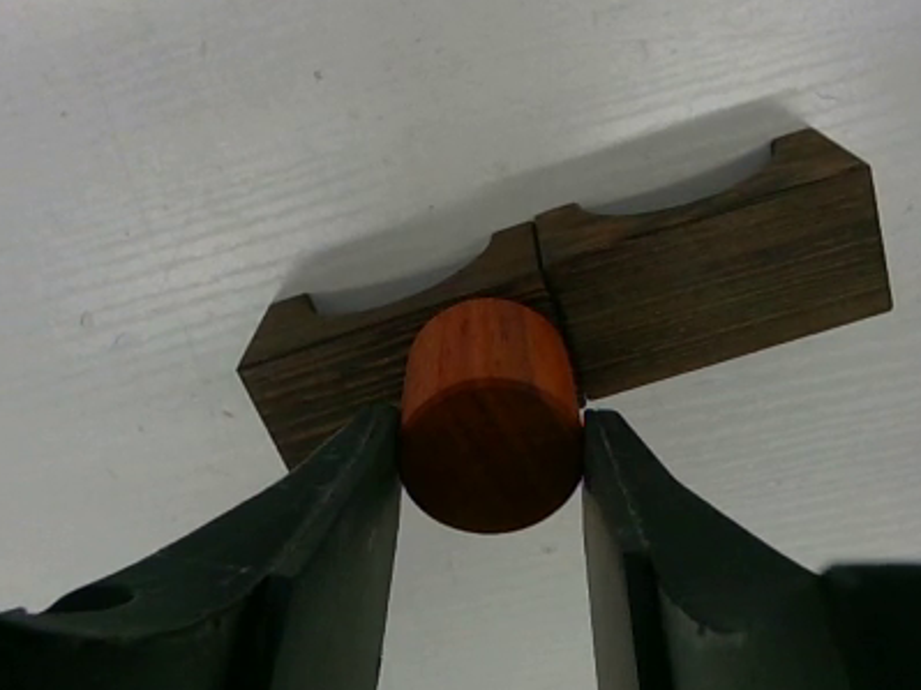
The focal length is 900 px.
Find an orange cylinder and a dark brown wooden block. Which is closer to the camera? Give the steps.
Orange cylinder: pixel (488, 414), depth ~ 13.9 cm
Dark brown wooden block: pixel (751, 268), depth ~ 16.4 cm
Comparison: 13.9 < 16.4
Closer to the camera: orange cylinder
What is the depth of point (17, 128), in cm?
17.7
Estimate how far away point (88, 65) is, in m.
0.17
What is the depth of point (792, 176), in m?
0.17
